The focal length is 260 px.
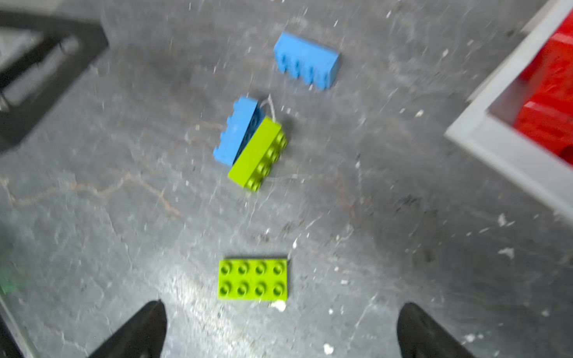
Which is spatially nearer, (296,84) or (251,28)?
(296,84)

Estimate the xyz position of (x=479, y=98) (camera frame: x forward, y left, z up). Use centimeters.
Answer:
(19.6, -14.6, 5.7)

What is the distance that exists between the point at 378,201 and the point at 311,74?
0.134 metres

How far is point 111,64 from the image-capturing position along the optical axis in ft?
1.062

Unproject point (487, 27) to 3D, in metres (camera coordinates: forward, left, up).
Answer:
(0.264, -0.207, 0.147)

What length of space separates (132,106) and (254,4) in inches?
7.40

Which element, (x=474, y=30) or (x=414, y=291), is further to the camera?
(x=474, y=30)

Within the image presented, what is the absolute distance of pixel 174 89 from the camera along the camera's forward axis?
303 mm

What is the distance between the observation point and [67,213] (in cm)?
28.9

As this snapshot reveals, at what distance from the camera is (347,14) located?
0.951ft

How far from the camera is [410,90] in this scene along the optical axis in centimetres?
26.2

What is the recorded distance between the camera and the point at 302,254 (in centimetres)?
24.6

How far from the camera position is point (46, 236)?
287 millimetres

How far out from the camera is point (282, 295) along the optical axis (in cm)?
23.3

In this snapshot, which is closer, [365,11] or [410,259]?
[410,259]

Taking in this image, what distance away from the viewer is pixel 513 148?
0.199 meters

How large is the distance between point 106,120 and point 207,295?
0.226 metres

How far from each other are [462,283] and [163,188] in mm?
292

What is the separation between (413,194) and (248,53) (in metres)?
0.228

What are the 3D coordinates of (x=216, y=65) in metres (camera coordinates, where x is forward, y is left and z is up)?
(0.301, 0.083, 0.126)

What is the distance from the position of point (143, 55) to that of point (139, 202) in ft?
0.575
